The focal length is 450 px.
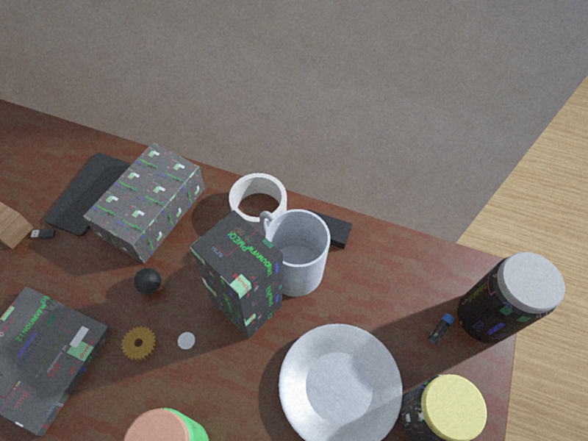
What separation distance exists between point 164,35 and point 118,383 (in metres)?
0.745

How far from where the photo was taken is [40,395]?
0.584 metres

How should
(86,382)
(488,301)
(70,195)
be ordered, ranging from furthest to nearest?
(70,195) → (86,382) → (488,301)

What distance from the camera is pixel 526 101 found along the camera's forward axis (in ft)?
2.695

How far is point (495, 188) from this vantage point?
1.044m

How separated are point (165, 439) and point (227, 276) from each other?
0.569 feet

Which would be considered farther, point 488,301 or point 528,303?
point 488,301

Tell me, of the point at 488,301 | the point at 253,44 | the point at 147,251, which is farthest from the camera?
the point at 253,44

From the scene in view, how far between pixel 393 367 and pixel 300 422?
0.480ft

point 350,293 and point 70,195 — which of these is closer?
point 350,293

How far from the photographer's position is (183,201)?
2.360 feet

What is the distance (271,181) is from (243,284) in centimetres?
27.8

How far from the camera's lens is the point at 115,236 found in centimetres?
65.0

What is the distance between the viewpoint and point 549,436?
137.3 centimetres

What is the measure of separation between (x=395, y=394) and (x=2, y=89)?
4.986 feet

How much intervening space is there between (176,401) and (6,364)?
9.20 inches

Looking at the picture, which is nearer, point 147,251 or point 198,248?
point 198,248

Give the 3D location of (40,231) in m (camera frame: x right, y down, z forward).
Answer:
(-0.405, 0.018, 0.712)

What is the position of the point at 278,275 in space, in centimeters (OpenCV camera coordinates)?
(-1.9, 6.8, 55.2)

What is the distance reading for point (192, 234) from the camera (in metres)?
0.728

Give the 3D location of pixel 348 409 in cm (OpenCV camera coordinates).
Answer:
(7.3, 25.4, 60.2)

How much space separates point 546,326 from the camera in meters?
1.542

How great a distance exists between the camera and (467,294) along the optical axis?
2.134 ft
